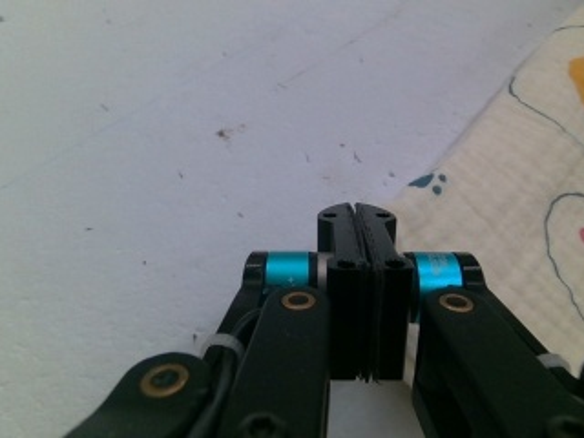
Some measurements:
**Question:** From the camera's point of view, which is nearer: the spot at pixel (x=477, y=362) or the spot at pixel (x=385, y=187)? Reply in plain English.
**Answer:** The spot at pixel (x=477, y=362) sits closer.

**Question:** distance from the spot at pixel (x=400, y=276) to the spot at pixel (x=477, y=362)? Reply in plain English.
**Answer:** The distance is about 2.4 centimetres.

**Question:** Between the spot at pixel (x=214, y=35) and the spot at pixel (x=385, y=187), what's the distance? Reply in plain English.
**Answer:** ~13.1 centimetres

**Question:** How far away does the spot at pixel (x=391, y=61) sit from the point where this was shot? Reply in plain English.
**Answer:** It's roughly 20.6 centimetres from the lens.

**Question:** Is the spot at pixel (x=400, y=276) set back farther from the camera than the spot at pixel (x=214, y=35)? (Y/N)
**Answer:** N.

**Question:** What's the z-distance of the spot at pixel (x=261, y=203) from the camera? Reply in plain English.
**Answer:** 15.5 centimetres from the camera.

